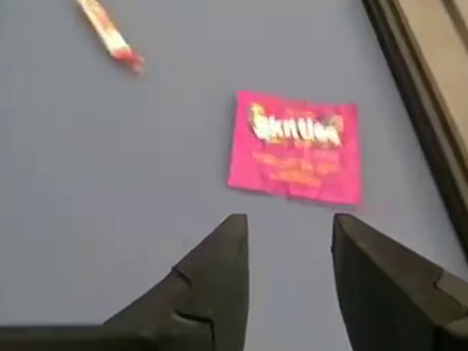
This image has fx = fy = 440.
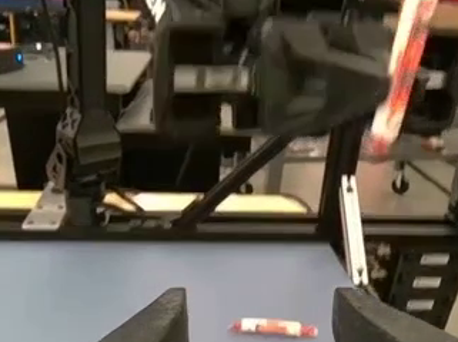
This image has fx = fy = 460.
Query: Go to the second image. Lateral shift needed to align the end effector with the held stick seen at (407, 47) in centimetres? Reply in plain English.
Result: The lateral shift required before the jaws line up with the held stick seen at (407, 47) is 6.5 centimeters to the right.
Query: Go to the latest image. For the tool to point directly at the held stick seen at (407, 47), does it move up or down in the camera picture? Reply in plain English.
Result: Pointing the TCP at the held stick seen at (407, 47) means moving it in the image up.
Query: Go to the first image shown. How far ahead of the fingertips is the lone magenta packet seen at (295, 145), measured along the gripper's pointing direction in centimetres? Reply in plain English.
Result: Moving straight along its axis, the tool tip reaches the level of the lone magenta packet seen at (295, 145) after 17.4 centimeters.
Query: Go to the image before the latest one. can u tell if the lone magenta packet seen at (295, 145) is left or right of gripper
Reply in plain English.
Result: To grasp the lone magenta packet seen at (295, 145), the jaws have to slide right.
